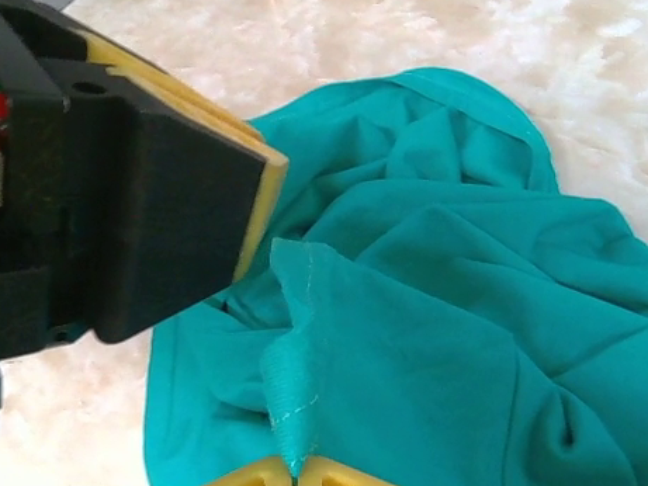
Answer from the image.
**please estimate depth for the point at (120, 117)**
10.5 centimetres.

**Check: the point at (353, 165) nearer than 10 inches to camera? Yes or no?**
No.

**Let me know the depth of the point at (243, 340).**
26.3 centimetres.

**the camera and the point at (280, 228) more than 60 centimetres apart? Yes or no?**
No.

